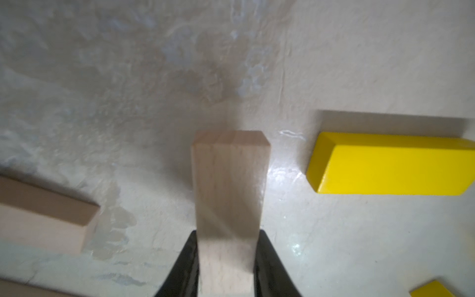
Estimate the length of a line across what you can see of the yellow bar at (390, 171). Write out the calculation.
Actual span: about 3.1 cm
Edge pixels: (390, 194), (391, 135)
Apparent span = sqrt((391 - 390)^2 + (194 - 135)^2) = 59 px
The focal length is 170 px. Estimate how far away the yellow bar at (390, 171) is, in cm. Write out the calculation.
Distance = focal length * actual span / apparent span = 170 * 3.1 / 59 = 8.9 cm
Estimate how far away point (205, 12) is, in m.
0.064
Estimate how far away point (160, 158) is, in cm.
9.1
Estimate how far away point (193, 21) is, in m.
0.065
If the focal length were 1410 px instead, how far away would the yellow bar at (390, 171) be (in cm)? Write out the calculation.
Distance = focal length * actual span / apparent span = 1410 * 3.1 / 59 = 74.1 cm
